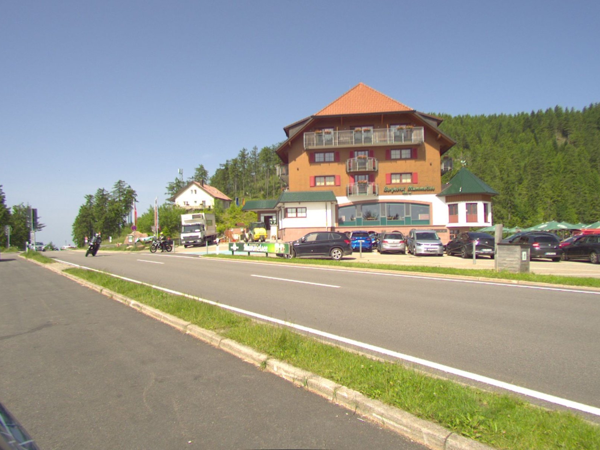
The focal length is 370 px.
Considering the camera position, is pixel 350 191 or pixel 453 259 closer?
pixel 453 259

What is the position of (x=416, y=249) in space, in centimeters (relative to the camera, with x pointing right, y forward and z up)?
(766, 2477, -154)

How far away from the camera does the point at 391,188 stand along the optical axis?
148 feet

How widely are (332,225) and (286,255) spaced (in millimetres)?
25376

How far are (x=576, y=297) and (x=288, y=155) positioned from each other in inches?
1611

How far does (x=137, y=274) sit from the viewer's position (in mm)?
13700

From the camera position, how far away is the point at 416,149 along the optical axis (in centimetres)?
4489

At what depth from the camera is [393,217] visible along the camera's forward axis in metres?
50.8

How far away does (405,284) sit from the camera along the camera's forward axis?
386 inches

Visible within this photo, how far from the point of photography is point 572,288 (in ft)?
29.2

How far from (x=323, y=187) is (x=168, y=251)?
65.5ft

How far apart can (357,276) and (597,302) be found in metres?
6.19

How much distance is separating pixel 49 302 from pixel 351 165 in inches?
1582

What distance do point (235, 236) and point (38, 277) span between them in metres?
38.3

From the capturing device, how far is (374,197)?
45.4 metres

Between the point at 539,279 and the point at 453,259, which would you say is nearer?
the point at 539,279

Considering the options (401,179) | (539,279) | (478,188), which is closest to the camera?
(539,279)

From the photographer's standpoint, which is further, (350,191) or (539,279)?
(350,191)

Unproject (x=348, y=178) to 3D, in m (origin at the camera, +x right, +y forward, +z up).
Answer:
(5.93, 45.70, 5.50)

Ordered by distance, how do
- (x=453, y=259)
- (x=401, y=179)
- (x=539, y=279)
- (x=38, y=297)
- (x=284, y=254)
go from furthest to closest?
(x=401, y=179)
(x=453, y=259)
(x=284, y=254)
(x=539, y=279)
(x=38, y=297)

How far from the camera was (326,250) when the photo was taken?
20741mm

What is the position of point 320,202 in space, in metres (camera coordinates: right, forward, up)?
(2.45, 44.02, 2.59)

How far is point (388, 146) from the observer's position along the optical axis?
4527cm
